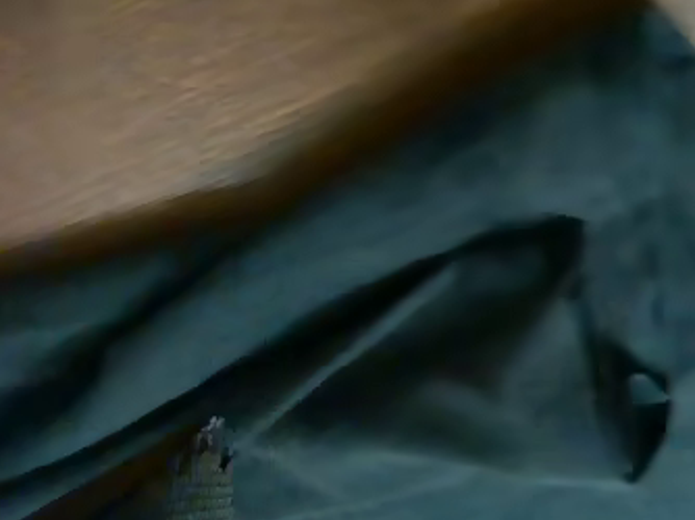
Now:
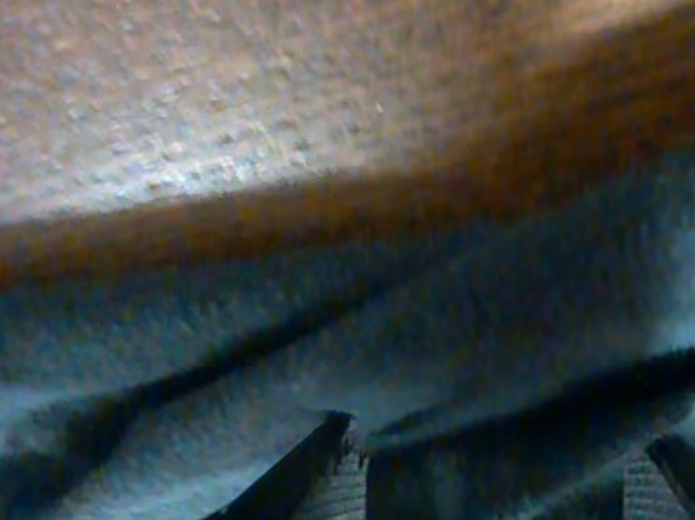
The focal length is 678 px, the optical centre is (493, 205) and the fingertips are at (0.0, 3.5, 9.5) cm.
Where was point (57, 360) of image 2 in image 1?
[56, 310]
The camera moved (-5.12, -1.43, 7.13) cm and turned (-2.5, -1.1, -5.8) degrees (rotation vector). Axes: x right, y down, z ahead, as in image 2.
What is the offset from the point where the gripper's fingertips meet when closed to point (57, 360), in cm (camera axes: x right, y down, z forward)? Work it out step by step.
Same point in image 1: (56, 310)
Lens distortion: small
Corrected for the turn = (56, 310) rotated by (2.5, 1.1, 5.8) degrees = (69, 236)
Disparity in y = 236 - 360 = -124 px
Pixels from centre = 236 - 205 = 31 px
Depth = (focal length * move down - pixels from centre * move ahead) / disparity = (678 * (-1.43) - 31 * 7.13) / (-124) = (-969.54 - 221.03) / (-124) = -1190.57 / (-124) = 9.6 cm
Right of the camera = (x - centre x) * depth / focal length = (57 - 493) * 9.6 / 678 = -6.2 cm
Down from the camera = (y - centre y) * depth / focal length = (360 - 205) * 9.6 / 678 = 2.2 cm
From the fingertips = (right, down, depth) - fingertips = (-6.2, 2.2, 9.6) - (0.0, 3.5, 9.5) = (-6.2, -1.3, 0.1) cm
Would closing now pinch that exact spot? no
